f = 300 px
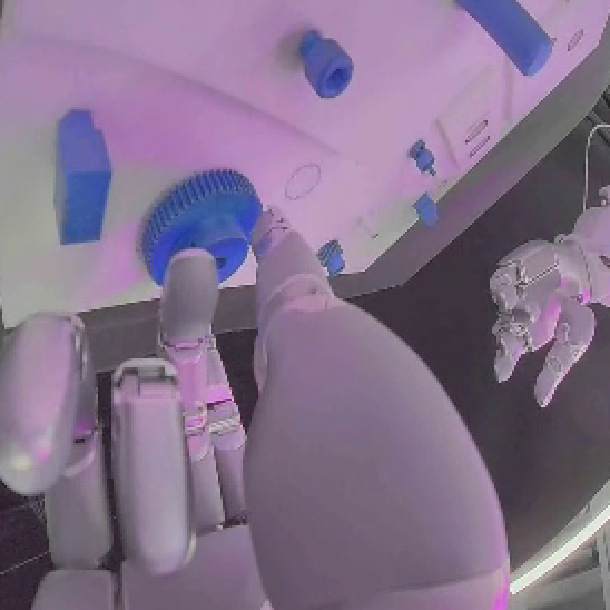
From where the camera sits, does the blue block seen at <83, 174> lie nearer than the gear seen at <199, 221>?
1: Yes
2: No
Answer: 1
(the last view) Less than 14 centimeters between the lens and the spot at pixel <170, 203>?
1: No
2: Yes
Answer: 2
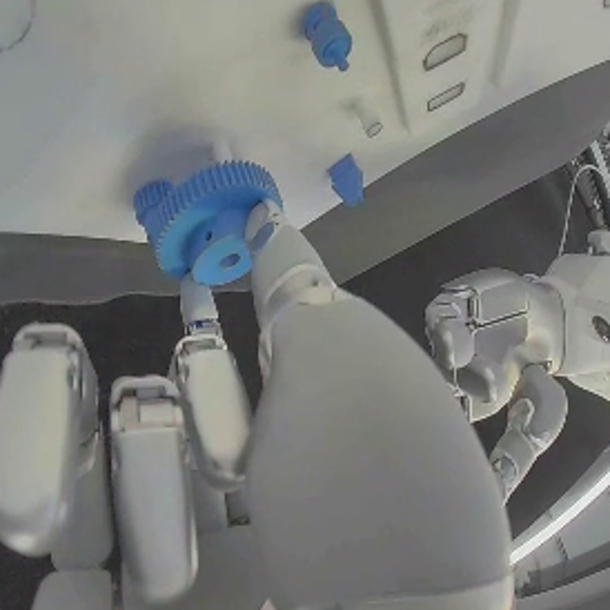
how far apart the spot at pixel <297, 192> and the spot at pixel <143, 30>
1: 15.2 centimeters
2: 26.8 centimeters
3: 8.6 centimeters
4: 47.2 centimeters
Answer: 1
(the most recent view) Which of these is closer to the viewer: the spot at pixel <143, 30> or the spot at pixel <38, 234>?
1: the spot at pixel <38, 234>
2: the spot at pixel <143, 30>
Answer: 2
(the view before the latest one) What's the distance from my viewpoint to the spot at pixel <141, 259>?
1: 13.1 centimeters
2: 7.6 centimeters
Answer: 1
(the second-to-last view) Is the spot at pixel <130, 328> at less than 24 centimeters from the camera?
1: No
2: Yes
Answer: 2
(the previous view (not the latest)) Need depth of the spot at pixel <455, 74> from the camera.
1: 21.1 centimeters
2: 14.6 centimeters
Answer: 2
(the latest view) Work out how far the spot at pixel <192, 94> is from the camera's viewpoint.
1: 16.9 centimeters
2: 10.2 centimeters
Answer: 2
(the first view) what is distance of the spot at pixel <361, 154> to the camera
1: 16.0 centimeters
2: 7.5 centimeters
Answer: 1
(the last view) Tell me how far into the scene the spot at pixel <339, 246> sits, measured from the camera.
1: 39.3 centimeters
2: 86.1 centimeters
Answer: 1
